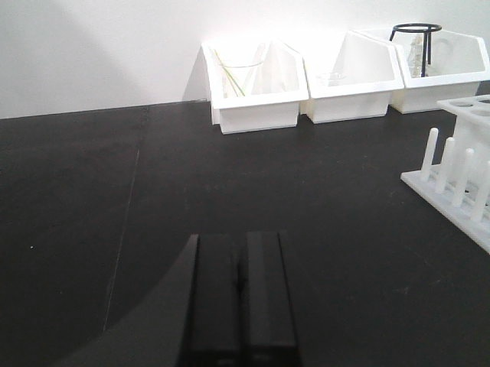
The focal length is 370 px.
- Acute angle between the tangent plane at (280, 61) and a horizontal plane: 82°
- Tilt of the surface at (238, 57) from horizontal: 83°
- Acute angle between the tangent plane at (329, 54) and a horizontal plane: 89°
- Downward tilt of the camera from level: 31°
